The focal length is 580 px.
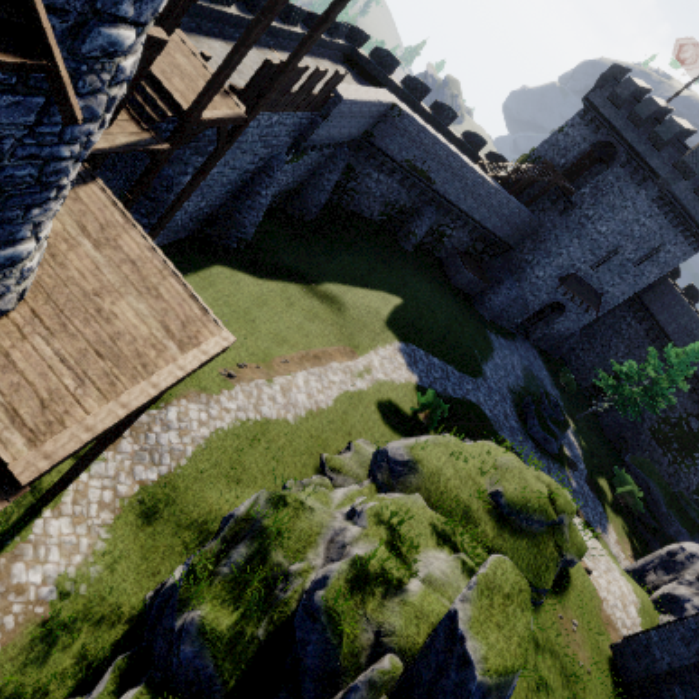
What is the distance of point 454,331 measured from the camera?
36458 mm

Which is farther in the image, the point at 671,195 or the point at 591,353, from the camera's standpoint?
the point at 591,353

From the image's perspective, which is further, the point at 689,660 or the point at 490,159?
the point at 490,159

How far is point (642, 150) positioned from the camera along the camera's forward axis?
1500 inches

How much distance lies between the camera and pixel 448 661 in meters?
9.24

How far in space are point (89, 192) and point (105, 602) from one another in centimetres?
864

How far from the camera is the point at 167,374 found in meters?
9.62

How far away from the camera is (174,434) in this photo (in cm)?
1651

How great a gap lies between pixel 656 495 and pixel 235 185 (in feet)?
112

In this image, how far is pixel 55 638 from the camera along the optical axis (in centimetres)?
1135

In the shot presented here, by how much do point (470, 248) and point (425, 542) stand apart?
1289 inches

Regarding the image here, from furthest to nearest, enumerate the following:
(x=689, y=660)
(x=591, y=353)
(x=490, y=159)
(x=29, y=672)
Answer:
1. (x=591, y=353)
2. (x=490, y=159)
3. (x=689, y=660)
4. (x=29, y=672)

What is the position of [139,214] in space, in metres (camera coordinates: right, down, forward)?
(-7.05, -4.57, 18.77)

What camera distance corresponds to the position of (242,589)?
11.6 meters

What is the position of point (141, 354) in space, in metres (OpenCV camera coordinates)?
(-3.49, 0.07, 9.51)

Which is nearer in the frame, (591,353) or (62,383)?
(62,383)

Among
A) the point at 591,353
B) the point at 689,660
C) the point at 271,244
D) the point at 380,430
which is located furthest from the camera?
the point at 591,353

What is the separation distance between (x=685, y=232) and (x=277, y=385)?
34.5m

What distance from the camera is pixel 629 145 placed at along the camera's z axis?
38.9 metres

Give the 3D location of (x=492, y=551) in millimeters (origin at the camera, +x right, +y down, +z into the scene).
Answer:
(3766, 5360, 16065)

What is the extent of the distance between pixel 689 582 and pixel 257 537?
790 inches

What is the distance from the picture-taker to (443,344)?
34.1 meters

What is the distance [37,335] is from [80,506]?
6923 millimetres
